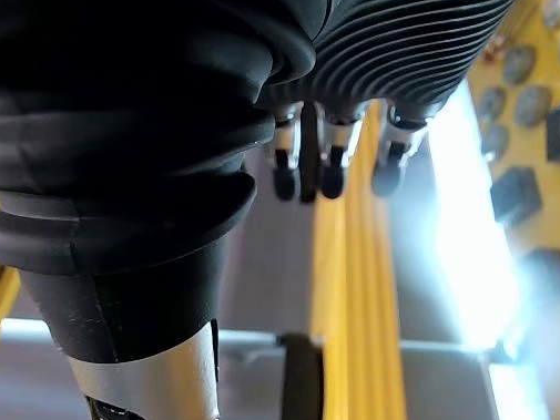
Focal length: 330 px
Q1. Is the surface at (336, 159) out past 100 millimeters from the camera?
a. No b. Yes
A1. b

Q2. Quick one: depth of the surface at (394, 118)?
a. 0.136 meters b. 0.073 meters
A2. a

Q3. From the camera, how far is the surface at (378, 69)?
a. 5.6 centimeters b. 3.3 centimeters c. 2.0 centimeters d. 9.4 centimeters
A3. d

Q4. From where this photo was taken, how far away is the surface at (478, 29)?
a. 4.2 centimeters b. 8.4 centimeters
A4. b

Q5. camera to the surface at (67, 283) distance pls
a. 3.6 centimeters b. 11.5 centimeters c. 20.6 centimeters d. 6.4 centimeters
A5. d

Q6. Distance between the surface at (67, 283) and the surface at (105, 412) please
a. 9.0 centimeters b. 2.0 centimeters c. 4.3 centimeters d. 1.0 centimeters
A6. c

